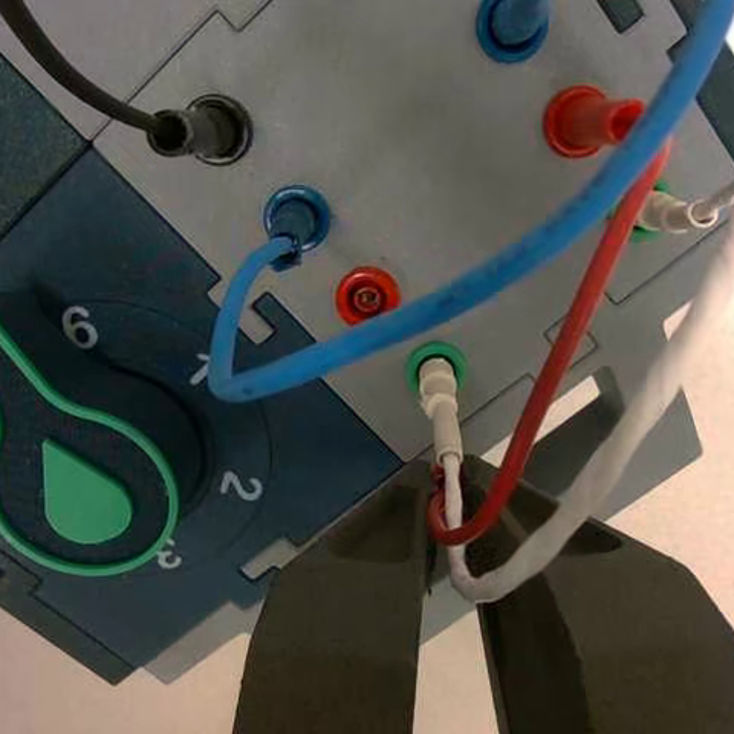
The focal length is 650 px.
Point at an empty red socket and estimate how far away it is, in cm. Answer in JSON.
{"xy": [367, 295], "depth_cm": 14.4}
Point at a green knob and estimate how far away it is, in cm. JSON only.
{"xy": [58, 461], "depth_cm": 13.3}
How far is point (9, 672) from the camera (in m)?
0.29
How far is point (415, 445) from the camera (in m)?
0.16
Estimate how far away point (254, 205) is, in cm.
13.6
